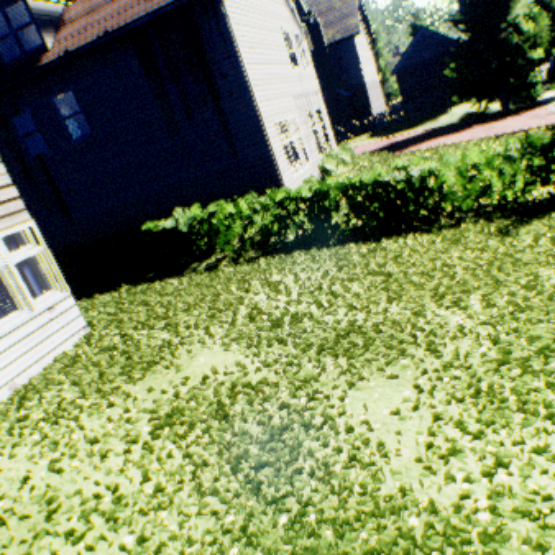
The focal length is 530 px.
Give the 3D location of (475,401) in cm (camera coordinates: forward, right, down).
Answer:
(566, 222, 140)

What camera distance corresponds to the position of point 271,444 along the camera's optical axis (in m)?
5.76

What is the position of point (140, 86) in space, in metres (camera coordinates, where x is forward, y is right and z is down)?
(18.57, -4.52, -6.24)

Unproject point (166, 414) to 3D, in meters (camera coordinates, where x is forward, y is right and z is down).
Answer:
(7.04, -1.49, 1.89)

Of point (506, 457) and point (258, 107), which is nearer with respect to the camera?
point (506, 457)

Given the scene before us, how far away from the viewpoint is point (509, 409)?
216 inches

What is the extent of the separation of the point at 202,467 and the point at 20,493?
242 centimetres

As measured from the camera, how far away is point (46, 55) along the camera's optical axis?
63.2ft

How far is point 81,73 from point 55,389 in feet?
44.5

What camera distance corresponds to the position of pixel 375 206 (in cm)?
1369

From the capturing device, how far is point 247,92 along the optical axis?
17656 millimetres

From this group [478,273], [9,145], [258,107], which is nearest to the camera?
[478,273]

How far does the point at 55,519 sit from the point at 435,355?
498 cm

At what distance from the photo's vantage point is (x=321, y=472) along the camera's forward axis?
5215 mm

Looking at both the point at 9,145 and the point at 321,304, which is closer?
the point at 321,304

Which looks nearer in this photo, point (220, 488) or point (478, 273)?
point (220, 488)

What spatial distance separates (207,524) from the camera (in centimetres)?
482

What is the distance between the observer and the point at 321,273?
1164 cm

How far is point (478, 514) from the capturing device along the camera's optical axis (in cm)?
416

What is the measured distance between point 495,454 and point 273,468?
222cm

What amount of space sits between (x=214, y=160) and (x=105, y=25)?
5.35 m

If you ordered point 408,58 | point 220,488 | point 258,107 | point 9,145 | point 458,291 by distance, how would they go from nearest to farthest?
1. point 220,488
2. point 458,291
3. point 258,107
4. point 9,145
5. point 408,58

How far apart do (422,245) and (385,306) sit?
3.31 m
